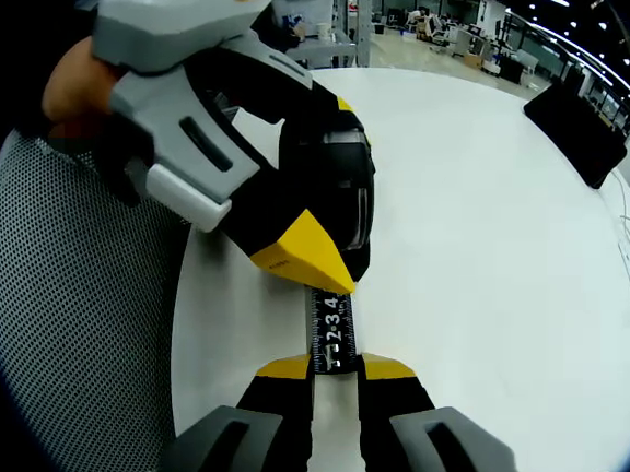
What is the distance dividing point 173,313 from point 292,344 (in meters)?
0.116

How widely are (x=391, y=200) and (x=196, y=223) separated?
0.484ft

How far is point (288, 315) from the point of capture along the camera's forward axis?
138mm

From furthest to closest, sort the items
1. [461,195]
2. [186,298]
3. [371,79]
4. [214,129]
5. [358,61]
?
[358,61] > [371,79] > [461,195] > [186,298] > [214,129]

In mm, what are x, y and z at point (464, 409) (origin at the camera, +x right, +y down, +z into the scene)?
(90, 106, 90)

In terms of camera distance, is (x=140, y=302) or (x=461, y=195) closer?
(x=140, y=302)

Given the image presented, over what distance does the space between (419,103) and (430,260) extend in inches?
9.90

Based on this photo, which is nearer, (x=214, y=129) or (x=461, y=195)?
(x=214, y=129)

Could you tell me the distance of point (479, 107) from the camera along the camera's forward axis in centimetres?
27.4

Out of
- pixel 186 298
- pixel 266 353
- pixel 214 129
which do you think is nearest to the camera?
pixel 214 129

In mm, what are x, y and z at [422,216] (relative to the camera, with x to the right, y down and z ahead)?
(83, -16, 167)

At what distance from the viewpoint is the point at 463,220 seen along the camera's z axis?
161mm

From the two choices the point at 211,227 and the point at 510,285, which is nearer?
the point at 211,227

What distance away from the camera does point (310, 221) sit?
0.093m

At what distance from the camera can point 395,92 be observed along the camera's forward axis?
291mm

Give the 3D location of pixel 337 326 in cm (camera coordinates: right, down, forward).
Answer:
(1.2, 4.8, 11.7)

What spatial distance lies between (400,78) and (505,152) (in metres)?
0.232

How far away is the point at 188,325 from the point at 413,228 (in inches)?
7.02

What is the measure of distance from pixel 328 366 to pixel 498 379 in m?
0.116

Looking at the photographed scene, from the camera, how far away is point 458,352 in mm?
111

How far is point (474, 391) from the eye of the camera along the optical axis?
0.095 metres

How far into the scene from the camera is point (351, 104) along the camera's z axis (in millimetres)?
270

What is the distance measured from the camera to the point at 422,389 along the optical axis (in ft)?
0.215
